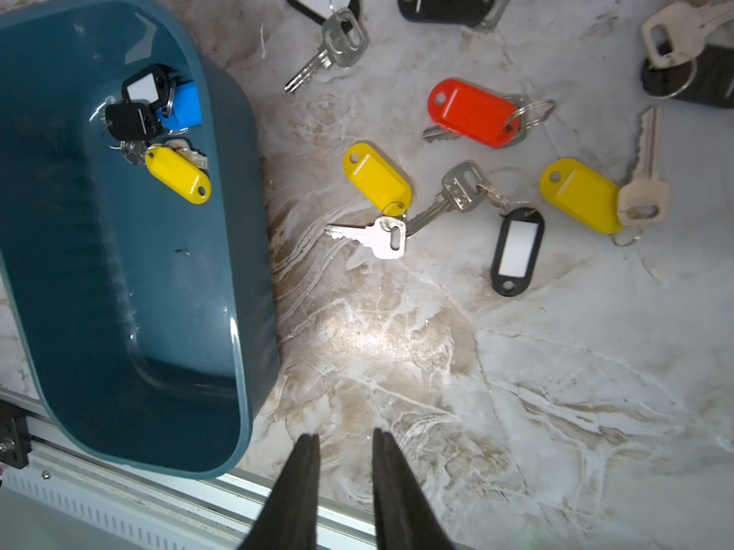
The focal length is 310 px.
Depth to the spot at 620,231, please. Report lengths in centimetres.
About 17.3 cm
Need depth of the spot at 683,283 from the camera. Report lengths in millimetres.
About 174 mm
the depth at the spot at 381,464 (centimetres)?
About 8.0 cm
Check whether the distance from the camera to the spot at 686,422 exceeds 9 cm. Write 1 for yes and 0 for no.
1
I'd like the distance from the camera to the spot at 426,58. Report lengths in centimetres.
About 17.1 cm
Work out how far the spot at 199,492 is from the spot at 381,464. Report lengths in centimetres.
About 29.5 cm
